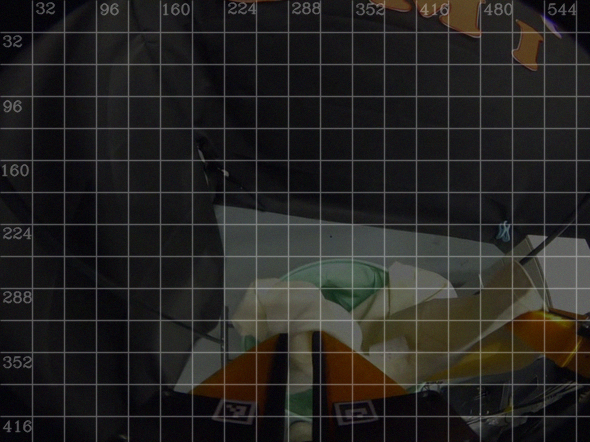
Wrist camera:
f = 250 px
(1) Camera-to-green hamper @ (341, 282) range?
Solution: about 23.3 in
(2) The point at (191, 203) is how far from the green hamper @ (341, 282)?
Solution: about 27.2 in
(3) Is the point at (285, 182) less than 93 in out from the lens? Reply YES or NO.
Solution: YES
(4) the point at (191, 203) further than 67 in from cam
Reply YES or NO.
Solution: NO
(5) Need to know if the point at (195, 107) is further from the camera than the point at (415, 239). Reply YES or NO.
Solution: NO
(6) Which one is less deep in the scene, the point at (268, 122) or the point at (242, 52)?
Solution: the point at (242, 52)
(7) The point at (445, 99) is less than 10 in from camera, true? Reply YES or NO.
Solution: NO
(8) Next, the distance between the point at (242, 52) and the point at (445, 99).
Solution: about 27.2 in
